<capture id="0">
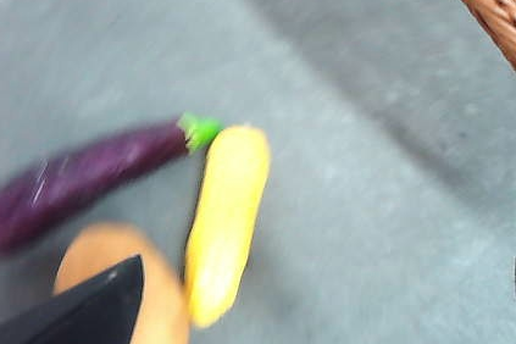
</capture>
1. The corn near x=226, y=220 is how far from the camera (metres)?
0.351
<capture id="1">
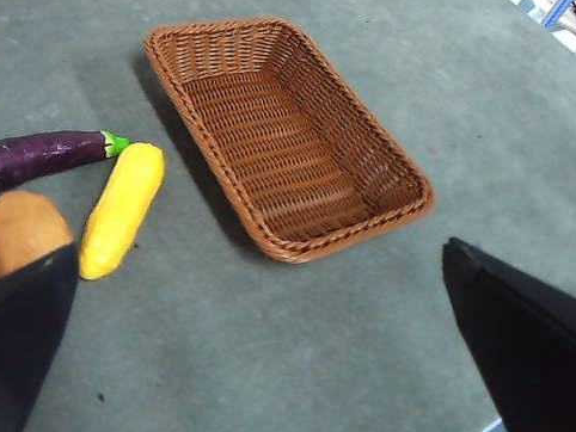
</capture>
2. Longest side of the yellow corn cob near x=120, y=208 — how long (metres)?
0.128
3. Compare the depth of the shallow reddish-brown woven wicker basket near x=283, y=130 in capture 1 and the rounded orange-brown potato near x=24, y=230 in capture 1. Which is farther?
shallow reddish-brown woven wicker basket
